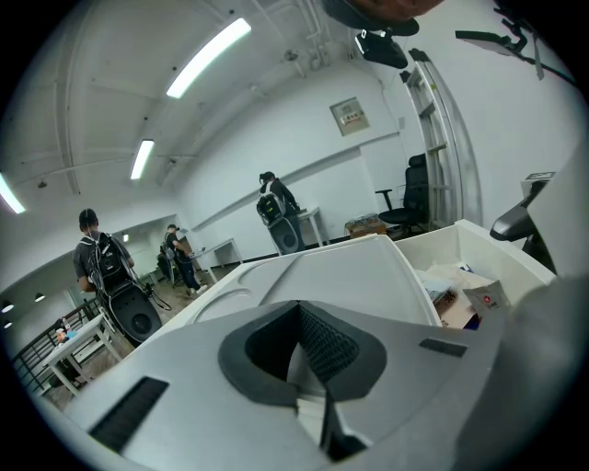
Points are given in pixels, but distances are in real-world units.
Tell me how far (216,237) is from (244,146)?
2.412 metres

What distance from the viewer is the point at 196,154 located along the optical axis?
2716 mm

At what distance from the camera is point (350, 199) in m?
2.233

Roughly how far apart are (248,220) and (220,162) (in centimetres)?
143.4

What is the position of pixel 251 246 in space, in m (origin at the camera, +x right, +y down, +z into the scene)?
(-1.058, 0.357, 3.180)

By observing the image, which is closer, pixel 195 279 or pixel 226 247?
pixel 195 279

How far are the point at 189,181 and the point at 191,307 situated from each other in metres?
4.050

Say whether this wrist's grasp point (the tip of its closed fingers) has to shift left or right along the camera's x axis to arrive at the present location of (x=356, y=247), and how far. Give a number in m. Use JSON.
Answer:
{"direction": "right", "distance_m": 0.075}

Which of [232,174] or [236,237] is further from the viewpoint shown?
[236,237]

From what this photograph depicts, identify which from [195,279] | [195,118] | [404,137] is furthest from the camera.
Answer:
[195,279]

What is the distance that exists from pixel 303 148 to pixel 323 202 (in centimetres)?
98.4

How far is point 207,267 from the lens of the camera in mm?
2627

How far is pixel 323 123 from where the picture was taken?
1845 millimetres

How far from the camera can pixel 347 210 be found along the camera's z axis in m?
2.312

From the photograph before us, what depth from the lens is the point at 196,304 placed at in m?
0.363

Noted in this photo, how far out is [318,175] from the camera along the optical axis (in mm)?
2250

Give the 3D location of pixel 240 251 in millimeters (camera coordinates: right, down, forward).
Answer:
(-1408, 497, 3342)

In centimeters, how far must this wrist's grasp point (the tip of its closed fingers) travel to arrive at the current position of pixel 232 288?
13.1

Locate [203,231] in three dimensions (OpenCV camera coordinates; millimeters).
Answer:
(-2645, -16, 3539)

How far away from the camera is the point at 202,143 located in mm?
2515

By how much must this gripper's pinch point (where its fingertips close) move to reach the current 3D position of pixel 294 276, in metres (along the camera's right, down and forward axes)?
(-0.010, 0.003, 0.060)

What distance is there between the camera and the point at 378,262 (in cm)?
12.7

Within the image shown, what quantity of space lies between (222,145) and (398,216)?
3362 millimetres

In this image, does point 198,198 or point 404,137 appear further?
point 198,198

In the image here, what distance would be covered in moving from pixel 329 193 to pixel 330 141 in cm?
85.8

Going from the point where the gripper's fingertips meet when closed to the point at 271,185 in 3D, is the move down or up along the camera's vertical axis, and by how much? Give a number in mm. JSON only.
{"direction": "up", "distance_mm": 681}

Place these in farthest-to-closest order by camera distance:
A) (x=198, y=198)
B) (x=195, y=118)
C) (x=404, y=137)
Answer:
1. (x=198, y=198)
2. (x=195, y=118)
3. (x=404, y=137)
